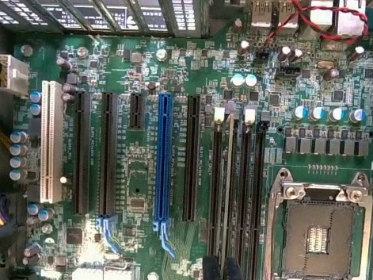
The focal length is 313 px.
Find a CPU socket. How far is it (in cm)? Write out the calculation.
Location: (319, 238)
Edge pixels: (266, 230), (370, 235)
Span in the image = √((370 − 266)² + (235 − 230)²) = 104 px
Real span ≈ 7.8 cm
Depth = focal length × real span / span in the image = 313 × 7.8 / 104 = 23.5 cm
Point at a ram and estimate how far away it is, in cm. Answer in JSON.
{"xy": [228, 184], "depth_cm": 22.6}
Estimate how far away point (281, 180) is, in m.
0.229
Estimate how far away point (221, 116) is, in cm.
21.1
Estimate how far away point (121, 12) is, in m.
0.223
